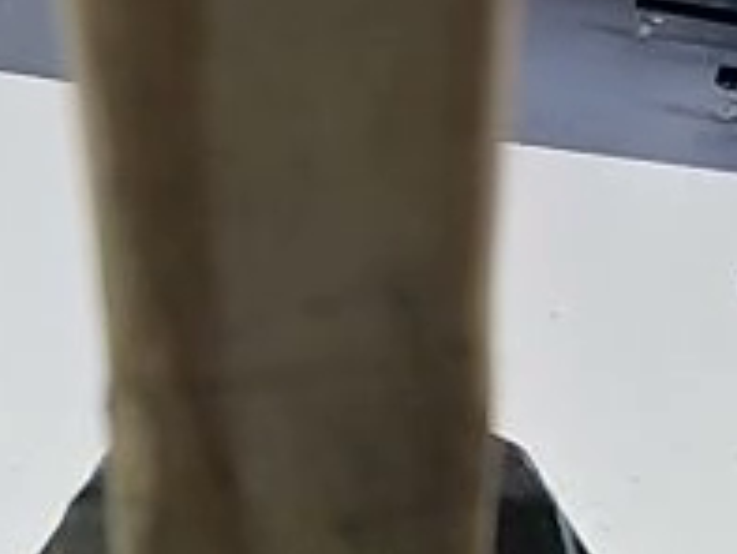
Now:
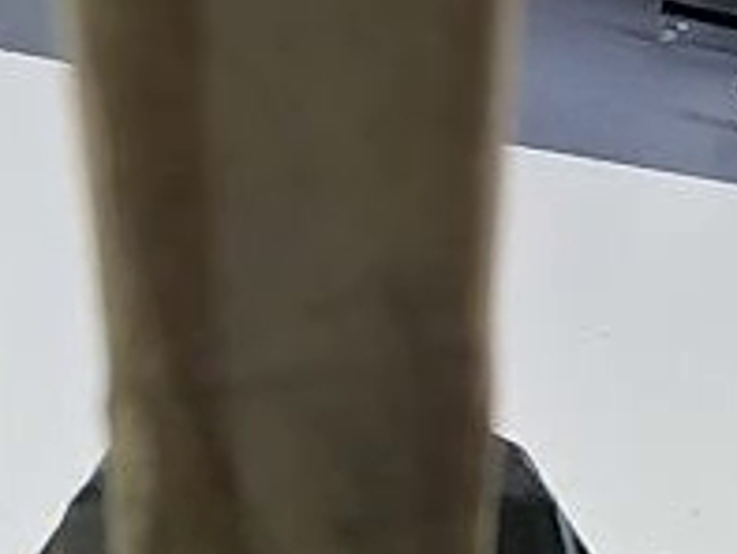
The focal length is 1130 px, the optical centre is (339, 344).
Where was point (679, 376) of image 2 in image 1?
[623, 355]
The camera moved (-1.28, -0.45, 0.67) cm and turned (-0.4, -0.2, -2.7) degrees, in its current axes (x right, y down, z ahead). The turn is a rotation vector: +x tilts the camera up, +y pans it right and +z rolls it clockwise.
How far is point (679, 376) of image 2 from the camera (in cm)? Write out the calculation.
In image 1: (623, 355)
Lens distortion: small
With the camera's turn undone = (623, 355) rotated by (0.4, 0.2, 2.7) degrees = (627, 361)
Disparity in x = 627 - 679 = -52 px
Pixels from centre = 627 - 339 = 288 px
Depth = (focal length * move right - pixels from centre * move ahead) / disparity = (1130 * (-1.28) - 288 * 0.67) / (-52) = (-1446.4 - 192.96) / (-52) = -1639.36 / (-52) = 31.5 cm
